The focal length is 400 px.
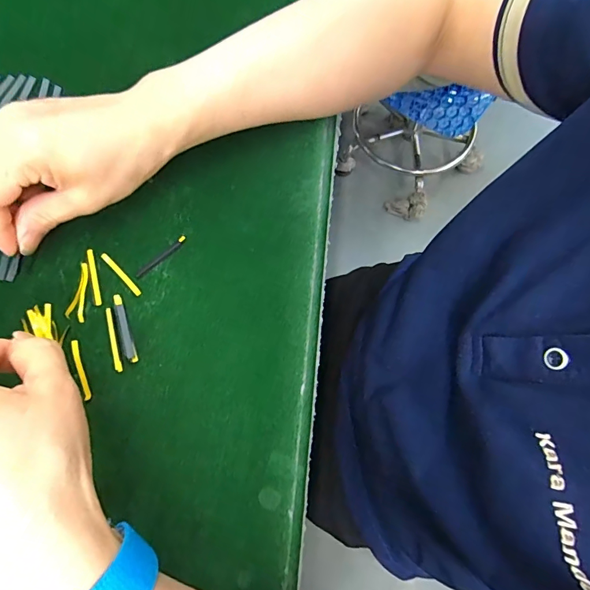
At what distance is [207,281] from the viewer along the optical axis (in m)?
0.263

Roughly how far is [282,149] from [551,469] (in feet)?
0.831

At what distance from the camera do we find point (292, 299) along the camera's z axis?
0.259 metres

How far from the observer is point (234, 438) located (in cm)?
23.5

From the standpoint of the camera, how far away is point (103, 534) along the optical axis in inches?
6.22

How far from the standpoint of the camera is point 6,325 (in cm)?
25.3

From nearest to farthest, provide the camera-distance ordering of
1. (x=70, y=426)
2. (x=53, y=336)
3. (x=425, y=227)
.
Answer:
1. (x=70, y=426)
2. (x=53, y=336)
3. (x=425, y=227)

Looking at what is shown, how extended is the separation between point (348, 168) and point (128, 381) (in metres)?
0.966

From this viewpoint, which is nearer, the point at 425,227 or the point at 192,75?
the point at 192,75

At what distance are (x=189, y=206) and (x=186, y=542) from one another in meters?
0.204

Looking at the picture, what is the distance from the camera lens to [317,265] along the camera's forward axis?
26.6 centimetres

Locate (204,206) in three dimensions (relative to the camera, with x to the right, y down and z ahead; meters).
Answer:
(-0.062, -0.061, 0.277)

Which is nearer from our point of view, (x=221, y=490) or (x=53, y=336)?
(x=221, y=490)

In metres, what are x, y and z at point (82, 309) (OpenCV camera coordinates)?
(-0.136, 0.009, 0.258)

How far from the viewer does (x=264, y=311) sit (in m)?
0.257

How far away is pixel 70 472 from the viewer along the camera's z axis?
16.2cm

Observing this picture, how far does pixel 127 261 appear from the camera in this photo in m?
0.268

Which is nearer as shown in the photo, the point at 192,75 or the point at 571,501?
the point at 571,501

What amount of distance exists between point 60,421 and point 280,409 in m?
0.115

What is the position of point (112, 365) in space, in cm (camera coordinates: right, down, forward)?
(-11.2, 4.3, 24.8)

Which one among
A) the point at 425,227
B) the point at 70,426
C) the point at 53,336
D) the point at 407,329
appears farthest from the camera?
the point at 425,227

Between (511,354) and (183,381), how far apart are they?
0.657 feet

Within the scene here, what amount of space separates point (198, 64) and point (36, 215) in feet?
0.447
